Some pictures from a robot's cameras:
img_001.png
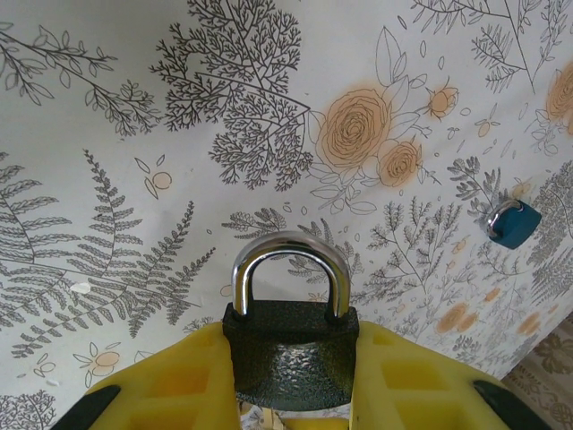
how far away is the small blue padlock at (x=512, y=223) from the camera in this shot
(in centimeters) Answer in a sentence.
It's roughly 27.0 cm from the lens.
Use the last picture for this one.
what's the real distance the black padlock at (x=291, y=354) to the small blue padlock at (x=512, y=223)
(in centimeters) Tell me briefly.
Around 25.7 cm, point to point.
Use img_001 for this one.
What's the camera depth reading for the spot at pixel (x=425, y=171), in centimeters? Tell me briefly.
Roughly 20.7 cm.
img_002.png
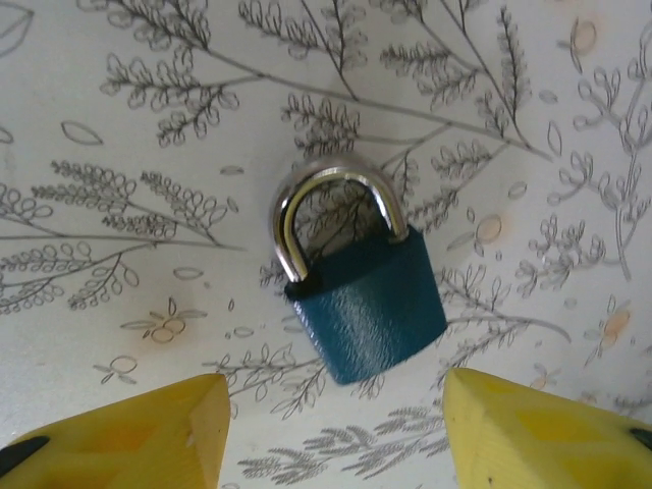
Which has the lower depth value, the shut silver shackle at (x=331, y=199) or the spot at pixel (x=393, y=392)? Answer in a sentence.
The shut silver shackle at (x=331, y=199) is closest.
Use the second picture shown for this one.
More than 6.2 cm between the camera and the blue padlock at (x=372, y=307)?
yes
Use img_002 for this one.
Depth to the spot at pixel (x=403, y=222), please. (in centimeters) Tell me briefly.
Approximately 9.9 cm.
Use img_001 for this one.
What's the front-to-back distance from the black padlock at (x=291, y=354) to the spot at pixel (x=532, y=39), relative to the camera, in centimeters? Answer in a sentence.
The spot at pixel (x=532, y=39) is farther by 10.8 cm.
